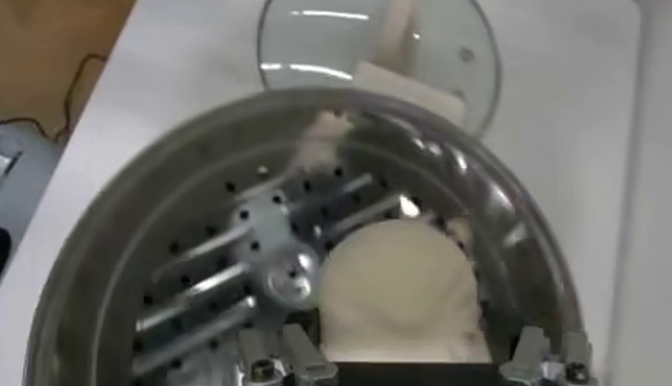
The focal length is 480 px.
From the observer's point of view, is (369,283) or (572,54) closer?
(369,283)

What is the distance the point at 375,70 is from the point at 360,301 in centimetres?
17.0

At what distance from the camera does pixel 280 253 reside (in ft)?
1.069

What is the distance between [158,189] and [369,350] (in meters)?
0.166

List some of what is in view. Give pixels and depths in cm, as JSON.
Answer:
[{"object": "bun", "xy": [398, 293], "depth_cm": 21.6}]

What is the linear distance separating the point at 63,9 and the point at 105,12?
10.0 centimetres

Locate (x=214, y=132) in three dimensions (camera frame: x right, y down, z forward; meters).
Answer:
(-0.070, -0.035, 0.286)

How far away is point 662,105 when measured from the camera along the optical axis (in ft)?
1.750

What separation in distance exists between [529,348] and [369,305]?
76 mm

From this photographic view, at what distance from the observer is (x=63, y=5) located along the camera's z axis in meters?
1.306

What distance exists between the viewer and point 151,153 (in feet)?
0.907

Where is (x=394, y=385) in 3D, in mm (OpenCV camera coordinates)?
(19, 62, 150)

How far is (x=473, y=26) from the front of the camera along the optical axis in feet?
1.890

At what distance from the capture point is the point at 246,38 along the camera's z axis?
0.538 m

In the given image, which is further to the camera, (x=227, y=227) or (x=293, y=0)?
(x=293, y=0)

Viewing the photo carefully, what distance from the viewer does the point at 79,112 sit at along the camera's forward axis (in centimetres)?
124.2

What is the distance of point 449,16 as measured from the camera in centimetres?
57.6
